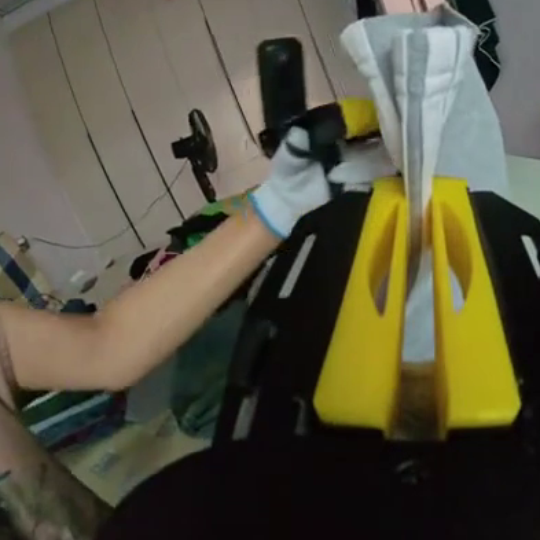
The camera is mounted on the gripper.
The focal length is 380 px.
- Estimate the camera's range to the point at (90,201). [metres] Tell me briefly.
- The point at (90,201) appears at a camera distance of 3.492 m.
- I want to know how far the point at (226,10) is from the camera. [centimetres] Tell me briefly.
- Relative to the camera, the point at (226,10) sits at a depth of 306.2 cm.
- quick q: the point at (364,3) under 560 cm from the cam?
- yes
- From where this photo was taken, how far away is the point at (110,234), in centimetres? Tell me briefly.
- The point at (110,234) lies at roughly 360.0 cm from the camera.
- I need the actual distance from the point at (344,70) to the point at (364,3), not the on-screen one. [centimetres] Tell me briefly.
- The distance of the point at (344,70) from the point at (364,3) is about 68.7 cm.
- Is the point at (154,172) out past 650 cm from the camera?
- no
